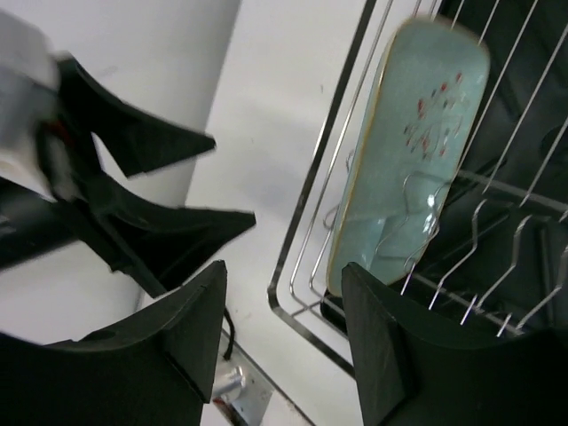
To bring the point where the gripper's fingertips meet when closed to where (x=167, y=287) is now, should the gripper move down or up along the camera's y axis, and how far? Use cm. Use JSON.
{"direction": "down", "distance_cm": 2.4}

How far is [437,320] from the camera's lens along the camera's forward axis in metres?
0.084

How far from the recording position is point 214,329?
0.405 feet

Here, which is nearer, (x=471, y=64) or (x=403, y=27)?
(x=403, y=27)

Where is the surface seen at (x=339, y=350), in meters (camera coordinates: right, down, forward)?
(0.065, 0.175, 0.459)

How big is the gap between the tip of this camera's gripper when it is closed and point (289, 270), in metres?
0.374

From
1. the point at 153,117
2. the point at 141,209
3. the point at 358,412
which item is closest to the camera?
the point at 141,209

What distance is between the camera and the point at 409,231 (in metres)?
0.311

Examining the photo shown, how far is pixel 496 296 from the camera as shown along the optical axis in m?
0.327

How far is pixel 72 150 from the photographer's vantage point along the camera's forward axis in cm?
19.1

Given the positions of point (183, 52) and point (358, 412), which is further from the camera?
point (183, 52)

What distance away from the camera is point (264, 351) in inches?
21.72

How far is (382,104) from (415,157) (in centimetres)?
6.5

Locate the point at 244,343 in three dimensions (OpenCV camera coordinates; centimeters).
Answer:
(-7.7, 21.1, 58.0)

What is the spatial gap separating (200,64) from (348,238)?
0.588 meters

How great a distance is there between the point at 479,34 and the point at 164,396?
39.2 centimetres

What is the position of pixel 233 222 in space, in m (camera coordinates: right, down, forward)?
(-0.038, 0.003, 0.235)

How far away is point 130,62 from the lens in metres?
0.617

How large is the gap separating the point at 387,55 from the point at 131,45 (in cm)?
54.5

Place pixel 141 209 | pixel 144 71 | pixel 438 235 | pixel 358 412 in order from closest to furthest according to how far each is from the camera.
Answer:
1. pixel 141 209
2. pixel 438 235
3. pixel 358 412
4. pixel 144 71

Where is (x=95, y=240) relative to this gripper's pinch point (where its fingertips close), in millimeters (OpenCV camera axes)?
(-96, -10, 27)

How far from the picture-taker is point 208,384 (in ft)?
0.372

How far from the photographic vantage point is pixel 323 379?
1.564ft

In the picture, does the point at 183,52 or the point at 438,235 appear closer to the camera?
the point at 438,235

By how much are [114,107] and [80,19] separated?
44.8 cm

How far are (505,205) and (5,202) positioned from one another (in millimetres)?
378

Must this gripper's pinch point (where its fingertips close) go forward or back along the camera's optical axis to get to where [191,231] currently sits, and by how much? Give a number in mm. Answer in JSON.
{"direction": "forward", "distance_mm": 66}
